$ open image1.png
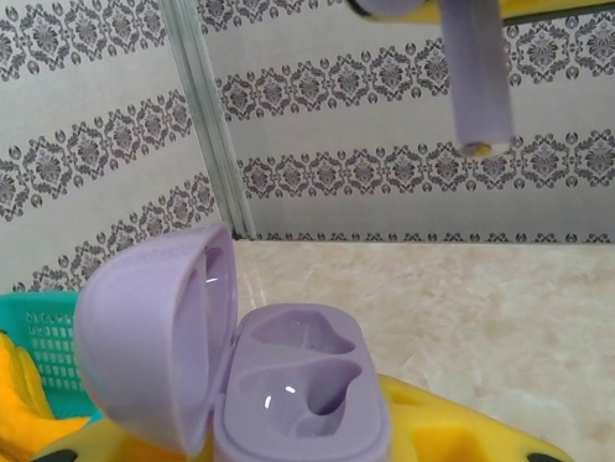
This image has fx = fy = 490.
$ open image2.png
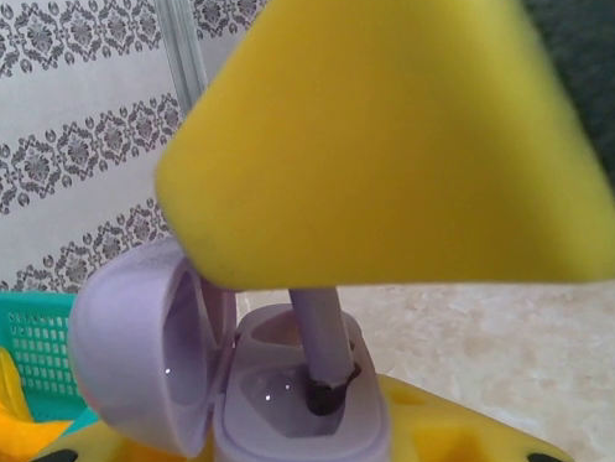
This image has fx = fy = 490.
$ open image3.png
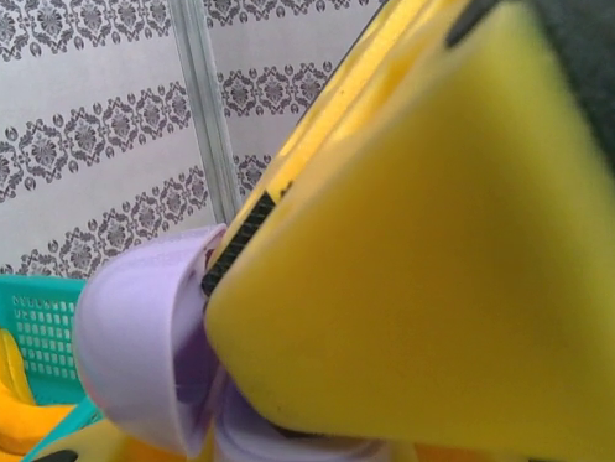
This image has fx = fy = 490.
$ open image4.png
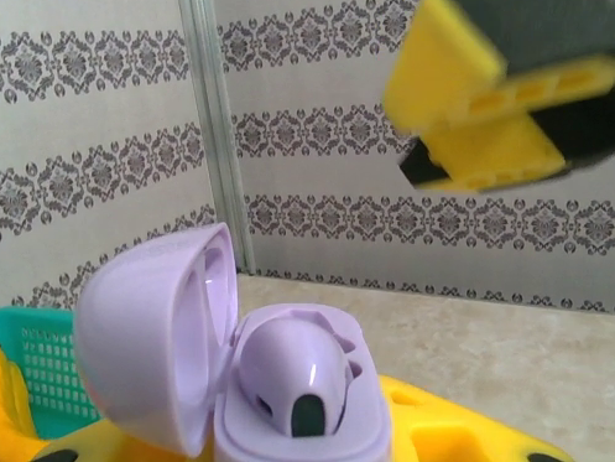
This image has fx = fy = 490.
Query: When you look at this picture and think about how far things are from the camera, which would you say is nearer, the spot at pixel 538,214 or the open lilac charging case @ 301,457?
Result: The open lilac charging case @ 301,457.
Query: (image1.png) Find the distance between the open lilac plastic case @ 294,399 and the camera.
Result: 0.065 m.
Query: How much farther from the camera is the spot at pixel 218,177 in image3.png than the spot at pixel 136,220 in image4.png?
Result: 0.140 m.
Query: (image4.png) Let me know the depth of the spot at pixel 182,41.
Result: 0.717 m.
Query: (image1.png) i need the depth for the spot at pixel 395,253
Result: 0.621 m.
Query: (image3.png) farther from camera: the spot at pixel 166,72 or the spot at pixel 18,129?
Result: The spot at pixel 166,72.
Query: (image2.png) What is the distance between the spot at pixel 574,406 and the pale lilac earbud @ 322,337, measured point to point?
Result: 0.392 m.
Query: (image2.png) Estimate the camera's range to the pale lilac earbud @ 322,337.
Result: 0.065 m.
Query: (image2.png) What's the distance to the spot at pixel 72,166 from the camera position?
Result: 0.580 m.
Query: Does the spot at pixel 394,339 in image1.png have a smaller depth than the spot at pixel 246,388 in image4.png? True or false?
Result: False.
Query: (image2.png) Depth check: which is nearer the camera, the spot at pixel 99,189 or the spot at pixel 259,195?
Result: The spot at pixel 259,195.
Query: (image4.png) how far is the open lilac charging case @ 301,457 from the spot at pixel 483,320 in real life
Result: 0.557 m.
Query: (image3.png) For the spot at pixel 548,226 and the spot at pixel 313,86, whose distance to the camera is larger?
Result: The spot at pixel 313,86.
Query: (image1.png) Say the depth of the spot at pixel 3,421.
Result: 0.362 m.
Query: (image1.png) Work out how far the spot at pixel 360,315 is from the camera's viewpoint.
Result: 0.513 m.
